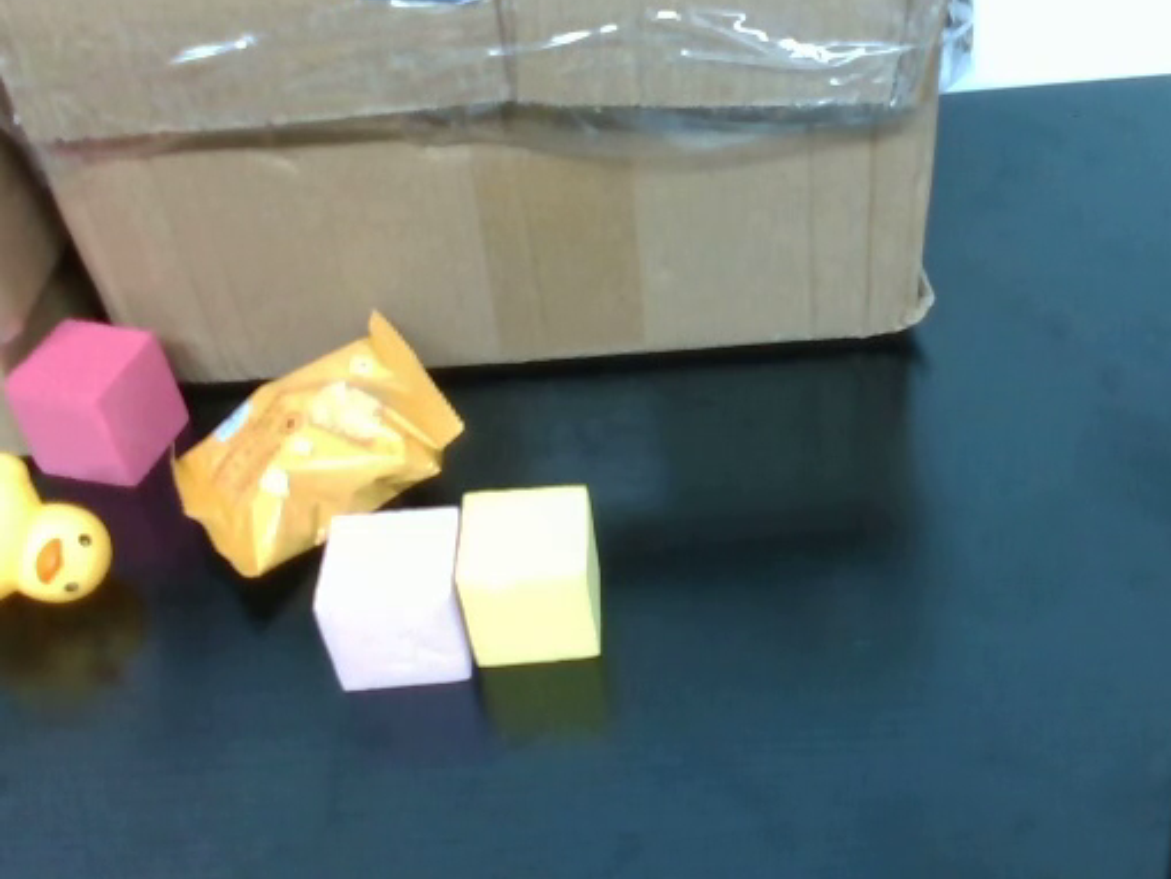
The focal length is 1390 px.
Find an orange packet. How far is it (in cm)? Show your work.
Position in the image: (311, 445)
Opposite edges: (202, 527), (429, 377)
Apparent size = √((429 - 202)² + (527 - 377)²) = 272 px
Physical size ≈ 8.3 cm
Distance from the camera = focal length · physical size / apparent size = 1390 · 8.3 / 272 = 42.4 cm
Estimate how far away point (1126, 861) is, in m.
0.345
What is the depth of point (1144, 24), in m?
0.657
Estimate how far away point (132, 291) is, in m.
0.467
